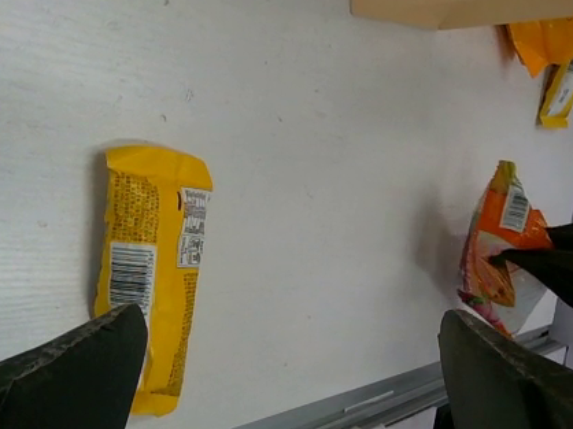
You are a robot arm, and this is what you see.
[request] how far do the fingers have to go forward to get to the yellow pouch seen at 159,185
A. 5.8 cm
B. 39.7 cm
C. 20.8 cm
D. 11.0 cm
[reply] D.
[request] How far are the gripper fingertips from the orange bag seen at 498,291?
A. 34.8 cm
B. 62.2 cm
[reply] A.
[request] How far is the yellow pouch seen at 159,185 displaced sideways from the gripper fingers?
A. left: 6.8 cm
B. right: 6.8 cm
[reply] A.
